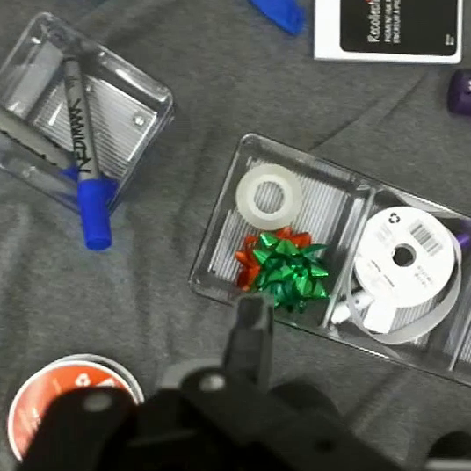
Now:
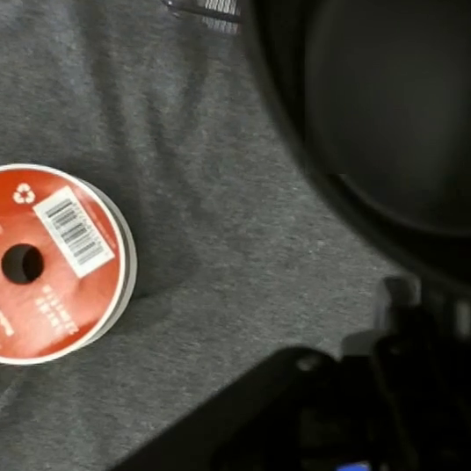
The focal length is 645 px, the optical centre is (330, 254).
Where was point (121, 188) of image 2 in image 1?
[140, 373]
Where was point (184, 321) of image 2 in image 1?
hidden
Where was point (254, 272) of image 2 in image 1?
hidden
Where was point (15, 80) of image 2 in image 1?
[81, 296]
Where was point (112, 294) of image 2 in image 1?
hidden
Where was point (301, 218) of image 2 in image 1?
hidden
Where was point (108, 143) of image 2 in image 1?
[136, 343]
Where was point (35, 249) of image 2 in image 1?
hidden
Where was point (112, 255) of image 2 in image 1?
hidden
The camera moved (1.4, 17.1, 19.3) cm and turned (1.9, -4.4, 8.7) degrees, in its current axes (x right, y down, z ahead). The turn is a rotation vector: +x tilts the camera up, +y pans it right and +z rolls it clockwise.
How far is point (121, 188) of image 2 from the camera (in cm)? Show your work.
In image 1: (140, 373)
Lens distortion: small
Without the rotation = (140, 373) rotated by (-1.9, 4.4, -8.7) degrees = (213, 416)
Parallax in y = 416 - 188 = 228 px
Pixels from centre = 416 - 254 = 162 px
Depth = (focal length · move down - pixels from centre · move ahead) / parallax = (645 · 17.1 - 162 · 19.3) / 228 = (11029.5 - 3126.6) / 228 = 7902.9 / 228 = 34.7 cm
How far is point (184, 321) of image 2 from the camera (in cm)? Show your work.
In image 1: hidden, so can't triangulate
Depth by eye ≈ 35.3 cm
